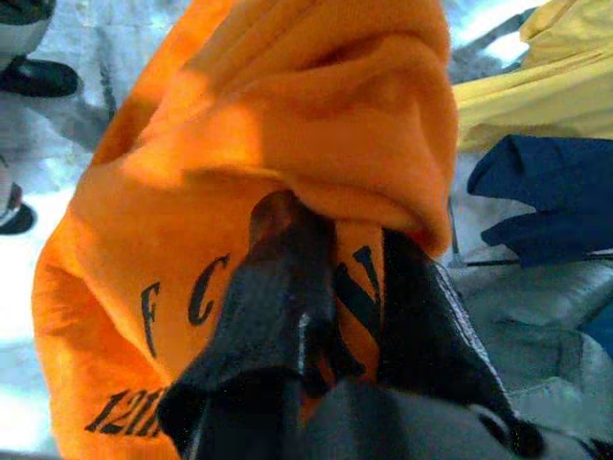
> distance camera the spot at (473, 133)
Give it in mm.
839
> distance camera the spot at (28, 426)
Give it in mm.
680
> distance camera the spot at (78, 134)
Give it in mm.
756
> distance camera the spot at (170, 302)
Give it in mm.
106
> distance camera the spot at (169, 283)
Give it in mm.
108
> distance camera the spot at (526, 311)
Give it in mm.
972
